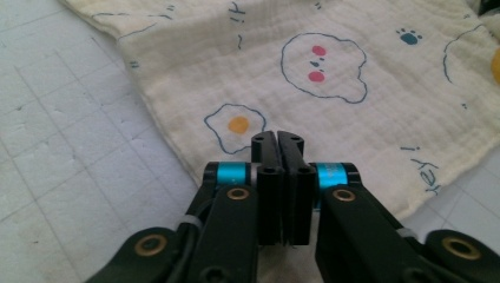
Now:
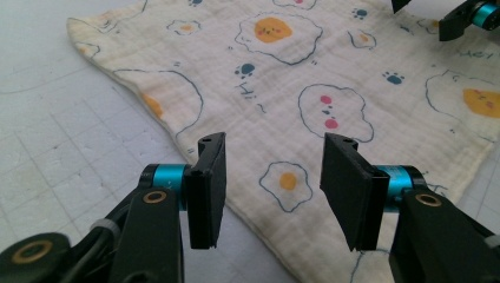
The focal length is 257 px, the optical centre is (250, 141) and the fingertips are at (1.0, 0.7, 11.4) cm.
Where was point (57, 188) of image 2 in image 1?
[19, 158]
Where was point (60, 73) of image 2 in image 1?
[28, 17]
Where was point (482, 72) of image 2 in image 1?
out of view
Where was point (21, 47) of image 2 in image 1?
out of view
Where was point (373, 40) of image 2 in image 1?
out of view
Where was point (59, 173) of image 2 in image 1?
[22, 141]
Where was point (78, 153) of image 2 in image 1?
[46, 117]
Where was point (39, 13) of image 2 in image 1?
out of view
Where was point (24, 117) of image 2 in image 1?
out of view
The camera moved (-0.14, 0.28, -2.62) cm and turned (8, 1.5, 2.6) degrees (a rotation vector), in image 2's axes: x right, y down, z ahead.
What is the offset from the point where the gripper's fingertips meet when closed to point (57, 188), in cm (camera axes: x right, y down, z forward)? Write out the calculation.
Same point in image 1: (19, 158)
Lens distortion: small
With the camera's turn undone = (19, 158) rotated by (-8, -1.5, -2.6) degrees = (3, 207)
Disparity in x = 3 - 57 = -54 px
Pixels from centre = 3 - 250 = -247 px
Depth = (focal length * move right - pixels from centre * move ahead) / disparity = (257 * (-0.14) - (-247) * (-2.62)) / (-54) = (-35.98 - 647.14) / (-54) = -683.12 / (-54) = 12.7 cm
Right of the camera = (x - centre x) * depth / focal length = (57 - 250) * 12.7 / 257 = -9.5 cm
Down from the camera = (y - centre y) * depth / focal length = (188 - 141) * 12.7 / 257 = 2.3 cm
From the fingertips = (right, down, depth) - fingertips = (-9.5, 2.3, 12.7) - (1.0, 0.7, 11.4) = (-10.5, 1.6, 1.3) cm
Would closing now pinch that exact spot? no
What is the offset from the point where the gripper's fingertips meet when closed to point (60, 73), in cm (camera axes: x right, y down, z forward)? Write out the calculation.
Same point in image 1: (28, 17)
Lens distortion: small
With the camera's turn undone = (28, 17) rotated by (-8, -1.5, -2.6) degrees = (24, 66)
Disparity in x = 24 - 60 = -36 px
Pixels from centre = 24 - 250 = -226 px
Depth = (focal length * move right - pixels from centre * move ahead) / disparity = (257 * (-0.14) - (-226) * (-2.62)) / (-36) = (-35.98 - 592.12) / (-36) = -628.1 / (-36) = 17.4 cm
Right of the camera: about -13.0 cm
Down from the camera: about -4.7 cm
From the fingertips = (right, down, depth) - fingertips = (-13.0, -4.7, 17.4) - (1.0, 0.7, 11.4) = (-14.0, -5.4, 6.0) cm
Would closing now pinch that exact spot? no
